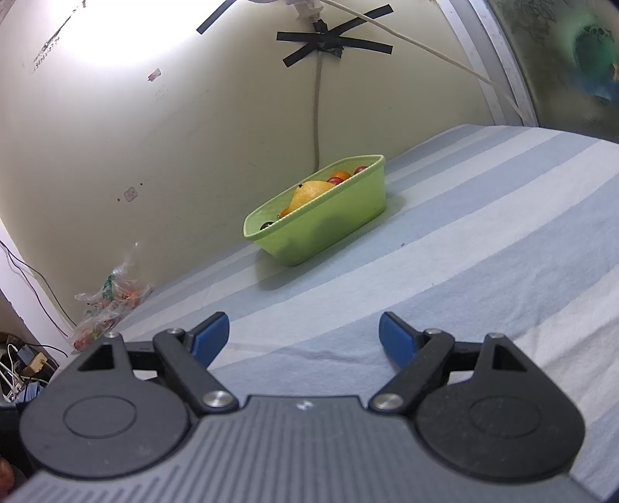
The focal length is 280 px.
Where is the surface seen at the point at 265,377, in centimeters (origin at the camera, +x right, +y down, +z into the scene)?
(-2.4, 8.5, 16.9)

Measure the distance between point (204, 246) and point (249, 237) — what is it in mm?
336

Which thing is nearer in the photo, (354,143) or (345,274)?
(345,274)

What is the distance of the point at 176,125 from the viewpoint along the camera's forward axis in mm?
470

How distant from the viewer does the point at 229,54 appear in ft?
1.369

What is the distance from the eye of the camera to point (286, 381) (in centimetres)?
15.7

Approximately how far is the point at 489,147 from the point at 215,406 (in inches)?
14.86

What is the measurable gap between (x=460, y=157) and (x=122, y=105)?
0.616 m

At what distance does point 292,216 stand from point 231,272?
0.573ft

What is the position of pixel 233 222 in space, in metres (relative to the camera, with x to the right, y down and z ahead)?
(-0.138, -0.048, 0.552)

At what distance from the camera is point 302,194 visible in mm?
286

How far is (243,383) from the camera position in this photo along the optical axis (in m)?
0.174

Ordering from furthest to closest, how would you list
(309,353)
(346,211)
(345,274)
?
(346,211)
(345,274)
(309,353)

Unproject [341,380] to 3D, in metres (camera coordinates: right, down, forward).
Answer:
(0.020, 0.071, 0.138)

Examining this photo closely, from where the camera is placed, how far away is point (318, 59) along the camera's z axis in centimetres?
42.2

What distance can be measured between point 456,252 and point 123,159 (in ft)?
1.996

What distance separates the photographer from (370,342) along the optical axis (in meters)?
0.150

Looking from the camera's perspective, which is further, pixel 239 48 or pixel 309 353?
pixel 239 48

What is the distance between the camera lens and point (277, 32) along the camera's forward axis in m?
0.400

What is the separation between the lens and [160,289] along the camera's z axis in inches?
23.02

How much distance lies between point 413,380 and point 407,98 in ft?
1.707

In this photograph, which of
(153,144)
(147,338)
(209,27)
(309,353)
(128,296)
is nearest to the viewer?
(309,353)

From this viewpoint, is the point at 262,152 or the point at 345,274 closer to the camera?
the point at 345,274
